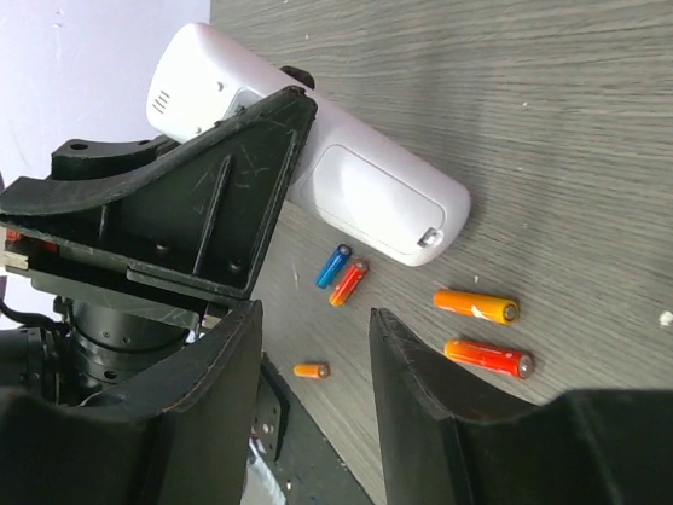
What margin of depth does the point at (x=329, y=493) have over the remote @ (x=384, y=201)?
6.1 inches
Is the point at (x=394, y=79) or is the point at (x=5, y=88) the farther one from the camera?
the point at (x=5, y=88)
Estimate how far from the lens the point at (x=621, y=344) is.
6.4 inches
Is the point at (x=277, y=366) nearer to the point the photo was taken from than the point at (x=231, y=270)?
no
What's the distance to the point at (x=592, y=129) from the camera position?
6.6 inches
